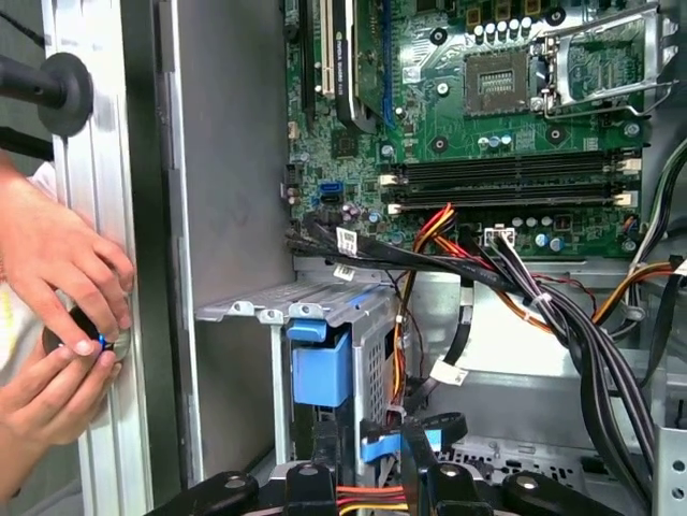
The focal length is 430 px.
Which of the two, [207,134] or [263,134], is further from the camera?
[263,134]

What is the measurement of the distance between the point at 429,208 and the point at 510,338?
0.384 feet

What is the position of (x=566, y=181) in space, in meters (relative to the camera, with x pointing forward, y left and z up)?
(0.274, -0.145, 0.053)

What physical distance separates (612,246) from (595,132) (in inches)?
2.90

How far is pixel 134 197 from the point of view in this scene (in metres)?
0.201

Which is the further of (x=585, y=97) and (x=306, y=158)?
(x=306, y=158)

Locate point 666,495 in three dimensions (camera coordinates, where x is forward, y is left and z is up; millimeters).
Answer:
(149, -114, -82)

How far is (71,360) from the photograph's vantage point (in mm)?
394

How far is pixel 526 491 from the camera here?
10.5 centimetres

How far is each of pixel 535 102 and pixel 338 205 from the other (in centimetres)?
15.2

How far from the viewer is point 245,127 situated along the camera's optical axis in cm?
28.5

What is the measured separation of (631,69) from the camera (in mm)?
257

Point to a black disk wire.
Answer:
(452, 427)

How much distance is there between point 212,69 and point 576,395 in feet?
1.068

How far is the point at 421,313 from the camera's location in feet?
1.092

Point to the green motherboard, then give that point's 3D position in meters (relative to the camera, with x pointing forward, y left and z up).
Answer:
[483, 141], at (0.291, -0.097, 0.083)

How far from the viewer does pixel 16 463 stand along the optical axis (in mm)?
424

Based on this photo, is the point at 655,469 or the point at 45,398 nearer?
the point at 655,469

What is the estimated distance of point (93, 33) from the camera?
421 mm
